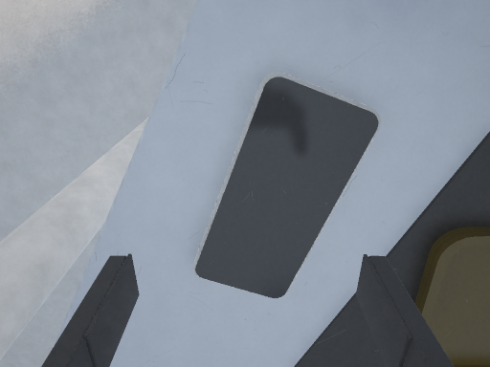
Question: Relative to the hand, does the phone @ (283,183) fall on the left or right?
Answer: Right

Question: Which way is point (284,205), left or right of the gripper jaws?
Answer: Right

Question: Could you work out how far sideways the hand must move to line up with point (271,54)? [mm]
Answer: 13 mm right

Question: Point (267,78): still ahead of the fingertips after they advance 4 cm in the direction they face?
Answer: Yes

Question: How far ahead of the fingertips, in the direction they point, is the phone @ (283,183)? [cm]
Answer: 8.3 cm

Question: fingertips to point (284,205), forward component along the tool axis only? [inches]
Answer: 3.3 in

